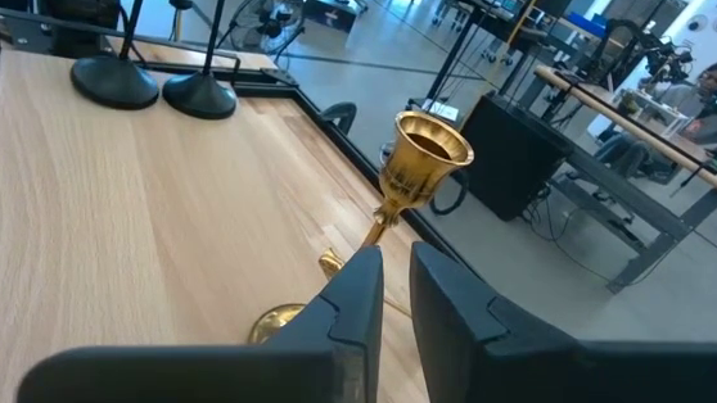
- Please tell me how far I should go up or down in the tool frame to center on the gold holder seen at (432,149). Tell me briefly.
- Jog 0.013 meters up.
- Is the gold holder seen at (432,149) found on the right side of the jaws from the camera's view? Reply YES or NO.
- YES
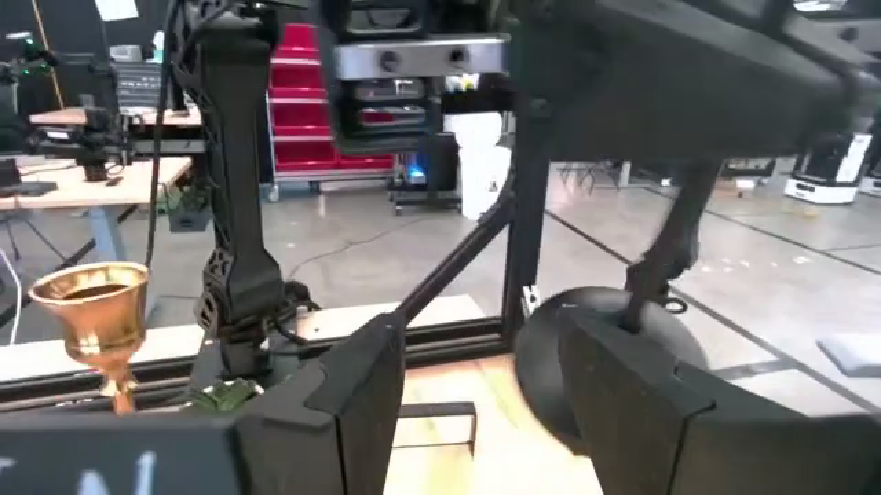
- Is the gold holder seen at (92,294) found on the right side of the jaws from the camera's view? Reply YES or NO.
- NO
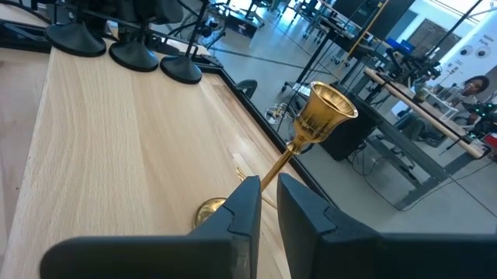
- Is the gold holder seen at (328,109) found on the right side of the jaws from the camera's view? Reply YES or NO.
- YES
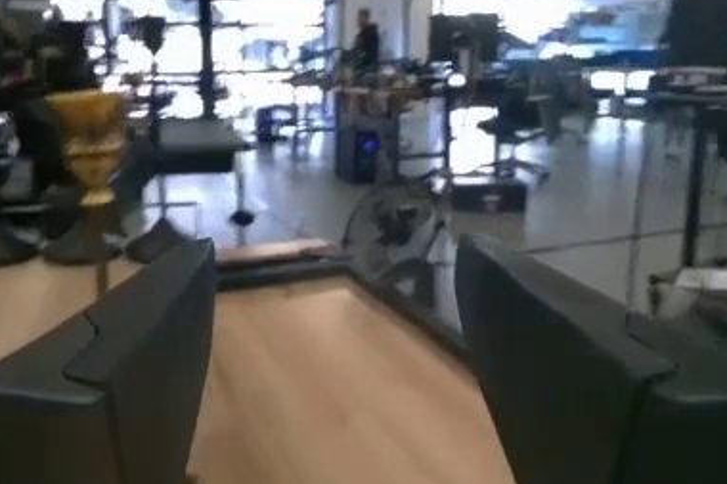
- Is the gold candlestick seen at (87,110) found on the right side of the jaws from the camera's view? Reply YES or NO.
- NO
